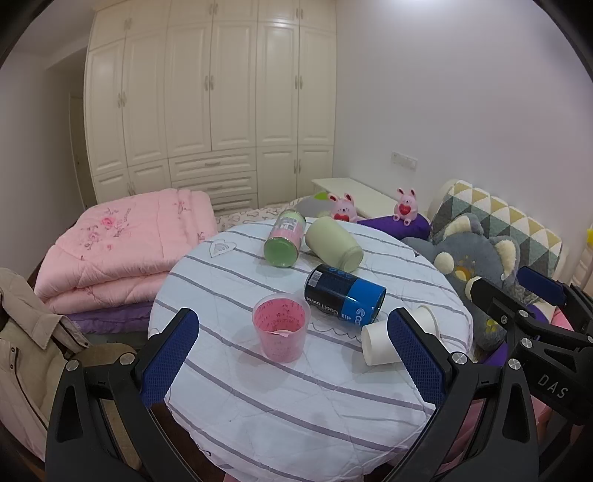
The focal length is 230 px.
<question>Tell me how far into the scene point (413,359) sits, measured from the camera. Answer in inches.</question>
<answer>Around 3 inches.</answer>
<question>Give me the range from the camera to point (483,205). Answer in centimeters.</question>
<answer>Approximately 74 centimeters.</answer>
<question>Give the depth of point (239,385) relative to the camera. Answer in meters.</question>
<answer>Estimated at 0.22 meters.</answer>
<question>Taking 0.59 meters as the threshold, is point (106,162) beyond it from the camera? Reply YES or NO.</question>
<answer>YES</answer>
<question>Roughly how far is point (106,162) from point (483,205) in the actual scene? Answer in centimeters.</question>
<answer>The distance is about 262 centimeters.</answer>
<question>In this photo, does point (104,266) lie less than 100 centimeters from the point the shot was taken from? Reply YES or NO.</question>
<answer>YES</answer>
